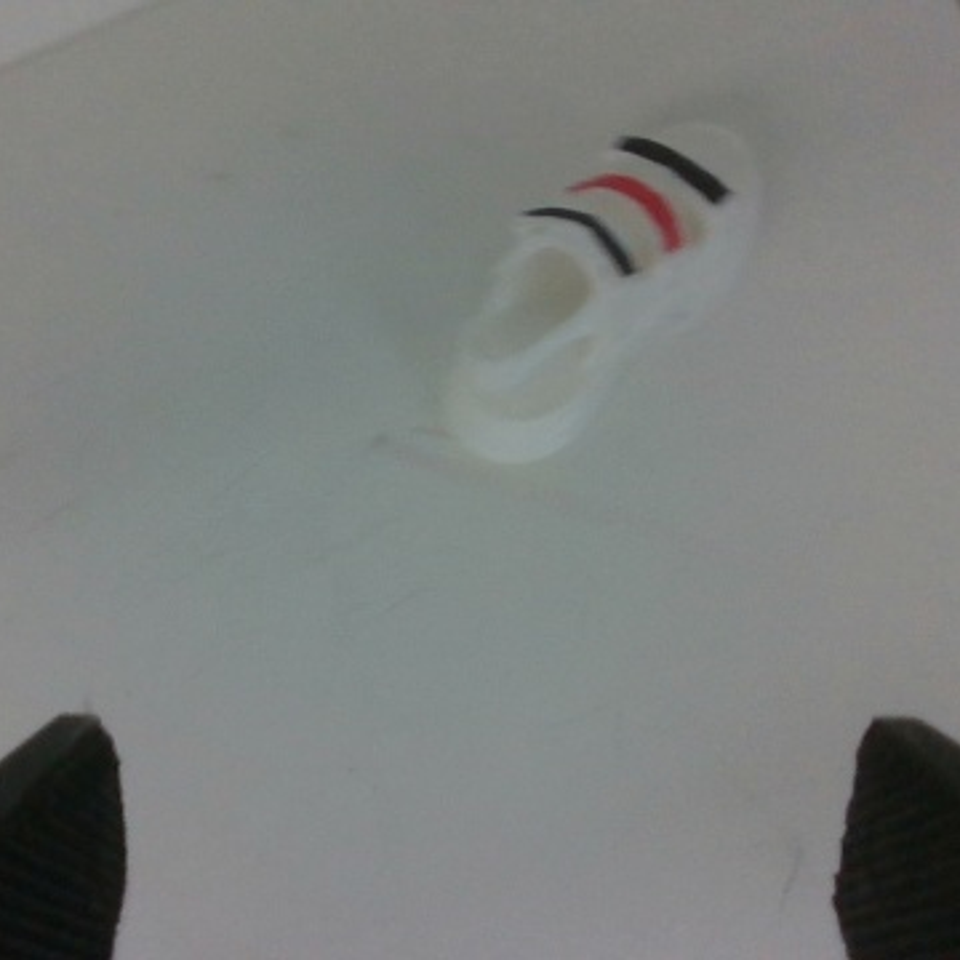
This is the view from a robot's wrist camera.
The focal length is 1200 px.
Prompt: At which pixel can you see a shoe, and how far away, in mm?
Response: [606, 284], 347 millimetres

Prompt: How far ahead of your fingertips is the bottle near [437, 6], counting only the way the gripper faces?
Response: I can't spot any bottle.

